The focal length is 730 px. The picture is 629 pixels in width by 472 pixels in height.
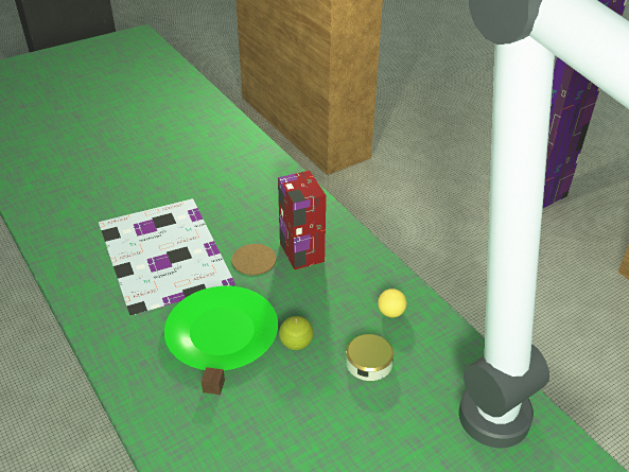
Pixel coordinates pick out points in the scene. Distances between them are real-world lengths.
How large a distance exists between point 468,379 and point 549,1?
1.994ft

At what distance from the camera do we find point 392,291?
53.85 inches

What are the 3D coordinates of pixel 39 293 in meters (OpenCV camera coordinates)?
(-0.900, 0.188, 2.423)

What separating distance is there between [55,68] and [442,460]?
1567mm

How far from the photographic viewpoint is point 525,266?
38.98 inches

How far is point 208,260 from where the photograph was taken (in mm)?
1506

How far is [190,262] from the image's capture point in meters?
1.501

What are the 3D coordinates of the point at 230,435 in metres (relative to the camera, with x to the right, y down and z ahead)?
(-0.137, 0.326, 1.195)

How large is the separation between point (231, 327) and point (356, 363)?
25.5 centimetres

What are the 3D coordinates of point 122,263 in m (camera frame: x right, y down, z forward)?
(-0.390, 0.056, 1.497)

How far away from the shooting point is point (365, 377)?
1266 mm

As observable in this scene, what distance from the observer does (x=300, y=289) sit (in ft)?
4.744

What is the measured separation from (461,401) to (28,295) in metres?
1.692

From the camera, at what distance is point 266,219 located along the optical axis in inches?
63.25

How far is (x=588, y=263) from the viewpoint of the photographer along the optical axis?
8.354ft

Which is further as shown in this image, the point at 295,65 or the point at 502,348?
the point at 295,65

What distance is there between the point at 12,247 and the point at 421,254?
143.8cm

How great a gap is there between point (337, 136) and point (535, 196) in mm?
1929

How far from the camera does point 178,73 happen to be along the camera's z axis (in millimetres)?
2082
